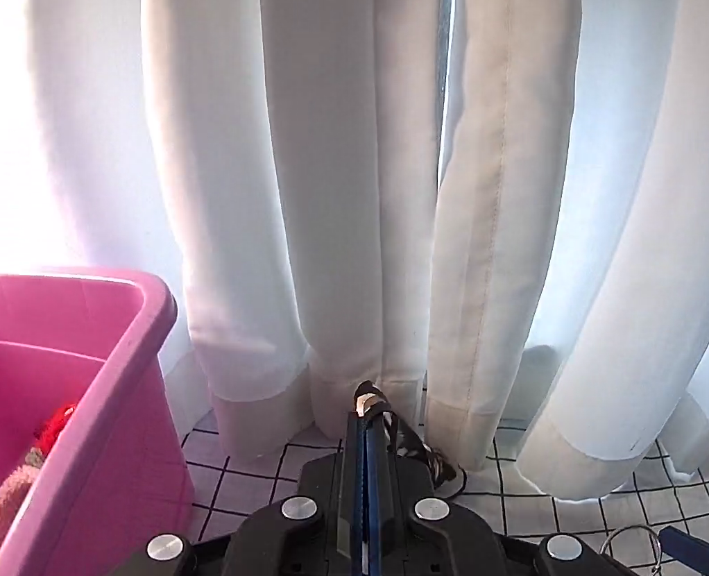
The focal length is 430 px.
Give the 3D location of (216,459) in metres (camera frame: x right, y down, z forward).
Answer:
(-0.126, 0.152, 0.349)

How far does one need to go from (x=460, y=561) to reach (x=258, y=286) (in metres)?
0.252

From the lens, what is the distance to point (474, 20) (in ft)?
0.576

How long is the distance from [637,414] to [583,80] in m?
0.228

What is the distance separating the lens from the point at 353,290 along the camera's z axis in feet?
0.969

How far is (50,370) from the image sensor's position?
288 millimetres

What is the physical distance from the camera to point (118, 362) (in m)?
0.184

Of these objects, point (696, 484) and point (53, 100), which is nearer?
point (53, 100)

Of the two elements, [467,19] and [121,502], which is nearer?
[467,19]

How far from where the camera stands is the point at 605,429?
0.252 m

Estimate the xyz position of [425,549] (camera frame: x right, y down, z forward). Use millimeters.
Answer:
(13, 50, 70)

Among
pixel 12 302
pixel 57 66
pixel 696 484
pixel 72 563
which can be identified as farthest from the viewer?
pixel 696 484

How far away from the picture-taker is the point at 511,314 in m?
0.261

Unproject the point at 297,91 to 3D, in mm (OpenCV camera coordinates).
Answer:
(-32, -112, 223)

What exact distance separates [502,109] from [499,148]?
21 millimetres

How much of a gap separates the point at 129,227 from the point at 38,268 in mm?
84

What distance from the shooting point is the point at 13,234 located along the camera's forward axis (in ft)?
0.899

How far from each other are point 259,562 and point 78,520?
0.541ft

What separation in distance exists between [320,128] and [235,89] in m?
0.056

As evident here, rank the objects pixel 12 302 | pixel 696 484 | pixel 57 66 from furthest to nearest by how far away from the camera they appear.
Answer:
pixel 696 484
pixel 12 302
pixel 57 66

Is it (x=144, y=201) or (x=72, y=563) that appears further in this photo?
(x=144, y=201)

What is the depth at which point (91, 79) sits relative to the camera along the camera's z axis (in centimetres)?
21.0

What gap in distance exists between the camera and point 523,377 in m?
0.363
